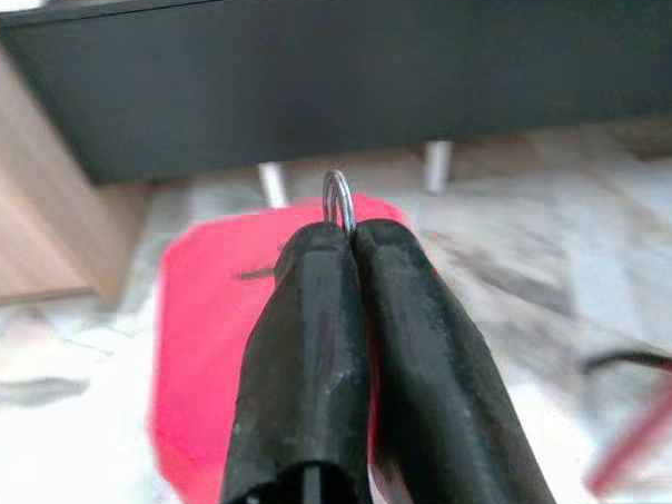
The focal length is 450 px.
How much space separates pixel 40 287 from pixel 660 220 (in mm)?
1332

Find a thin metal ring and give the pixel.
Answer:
[338, 201]

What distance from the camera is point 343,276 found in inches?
2.64

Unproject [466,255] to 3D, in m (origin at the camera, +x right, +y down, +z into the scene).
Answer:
(0.287, 0.008, 0.986)

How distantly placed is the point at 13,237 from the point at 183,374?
63.3 centimetres

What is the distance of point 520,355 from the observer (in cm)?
82.6

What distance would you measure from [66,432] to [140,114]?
595 millimetres

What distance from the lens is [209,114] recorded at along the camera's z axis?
83.9 centimetres

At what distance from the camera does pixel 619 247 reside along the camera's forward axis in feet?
3.153

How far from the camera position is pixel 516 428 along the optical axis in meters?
0.066

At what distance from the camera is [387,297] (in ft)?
0.213

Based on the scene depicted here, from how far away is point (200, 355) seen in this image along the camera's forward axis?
374 mm

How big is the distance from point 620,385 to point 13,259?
3.662ft

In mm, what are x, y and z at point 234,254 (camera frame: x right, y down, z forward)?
(-103, 2, 452)

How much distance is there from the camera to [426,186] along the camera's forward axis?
3.711 ft

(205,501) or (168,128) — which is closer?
(205,501)

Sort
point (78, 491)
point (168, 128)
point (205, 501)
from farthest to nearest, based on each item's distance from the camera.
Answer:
point (168, 128) → point (78, 491) → point (205, 501)

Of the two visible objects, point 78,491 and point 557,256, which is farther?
point 557,256
